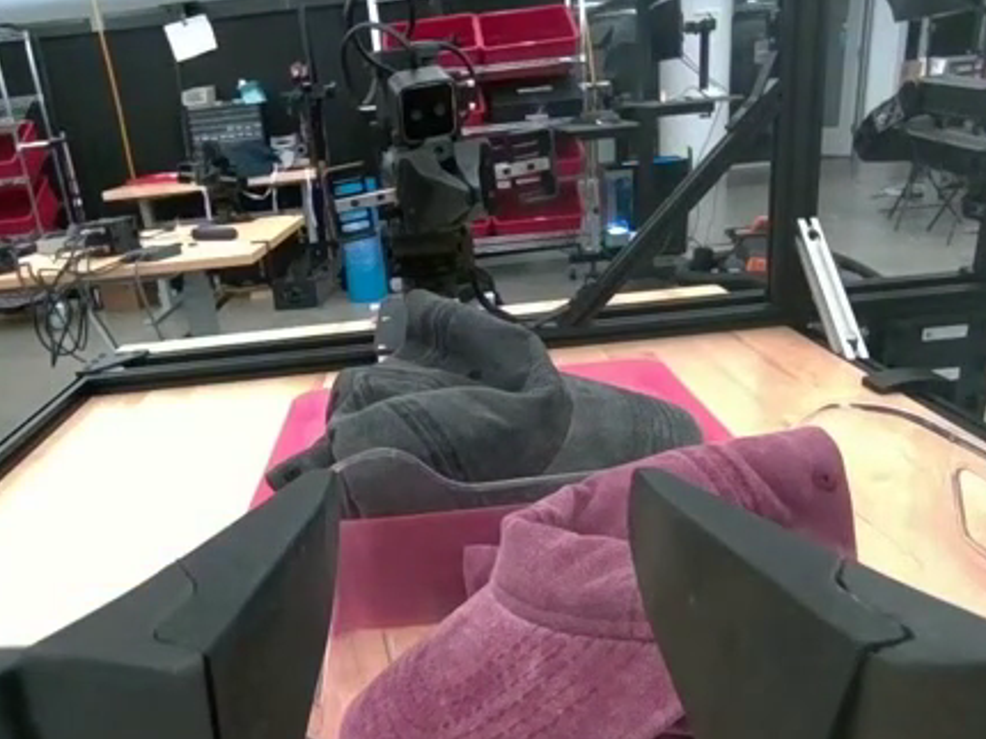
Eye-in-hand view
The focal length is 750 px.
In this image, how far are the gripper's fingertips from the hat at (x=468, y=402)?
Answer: 259 millimetres
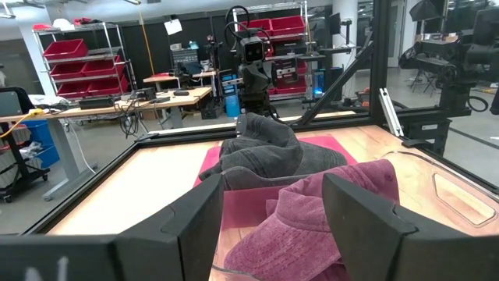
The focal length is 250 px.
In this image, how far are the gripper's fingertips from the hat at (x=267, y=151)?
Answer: 259 millimetres
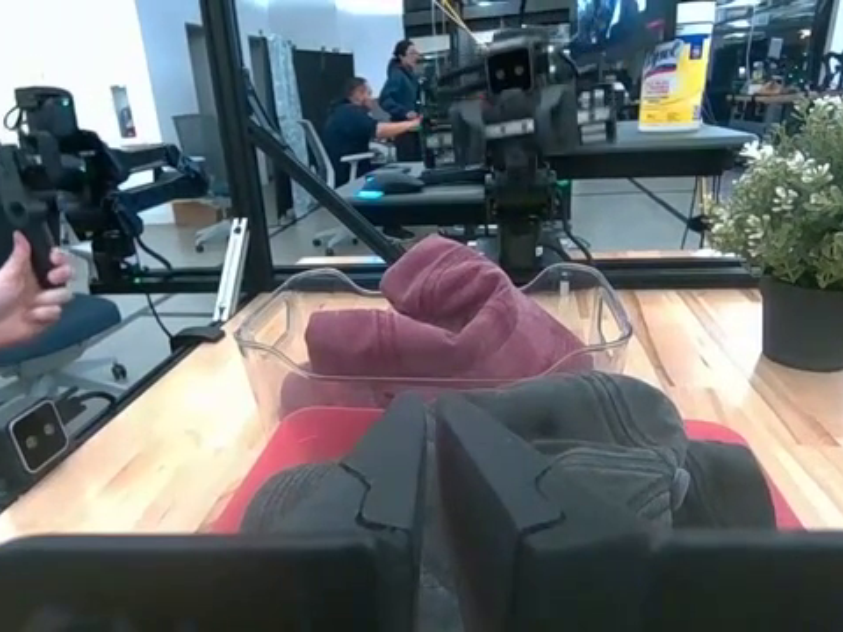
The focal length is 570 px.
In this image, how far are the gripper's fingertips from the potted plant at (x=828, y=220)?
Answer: 442 millimetres
